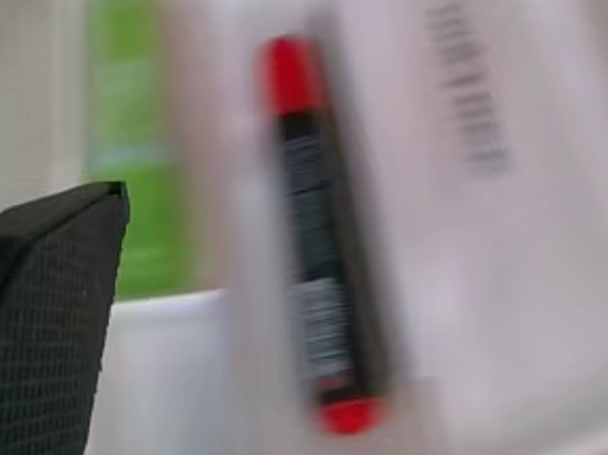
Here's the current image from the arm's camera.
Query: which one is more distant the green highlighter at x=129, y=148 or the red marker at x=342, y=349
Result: The green highlighter.
